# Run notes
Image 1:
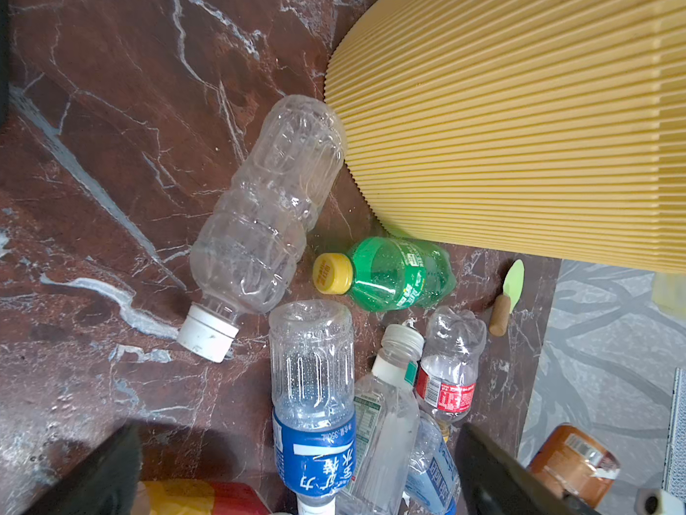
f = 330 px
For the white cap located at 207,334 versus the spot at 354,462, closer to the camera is the white cap located at 207,334.
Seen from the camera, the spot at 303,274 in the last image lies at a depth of 28.1 cm.
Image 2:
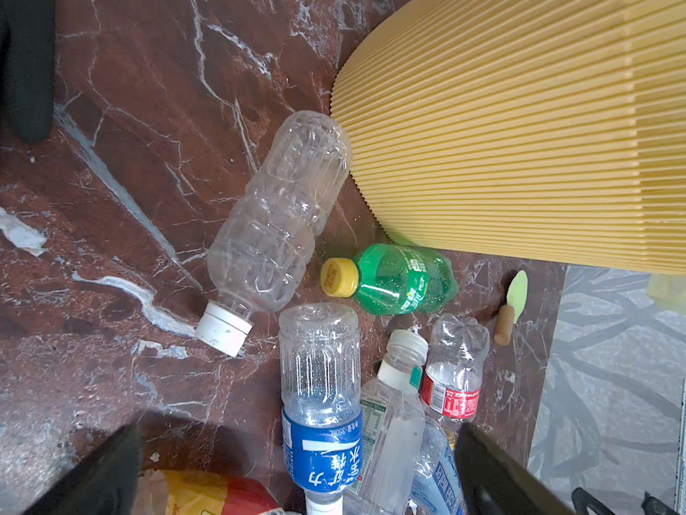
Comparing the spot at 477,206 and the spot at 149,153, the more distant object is the spot at 477,206.
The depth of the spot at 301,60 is 27.9 cm.
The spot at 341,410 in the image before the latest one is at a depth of 23.7 cm.
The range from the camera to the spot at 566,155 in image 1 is 19.4 cm.
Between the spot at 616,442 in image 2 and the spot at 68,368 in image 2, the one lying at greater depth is the spot at 616,442 in image 2.
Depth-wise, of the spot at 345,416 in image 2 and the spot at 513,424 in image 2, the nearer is the spot at 345,416 in image 2.
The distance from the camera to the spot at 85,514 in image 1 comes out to 6.4 cm.
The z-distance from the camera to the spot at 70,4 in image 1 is 15.3 cm.
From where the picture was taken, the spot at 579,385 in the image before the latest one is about 77.9 cm away.
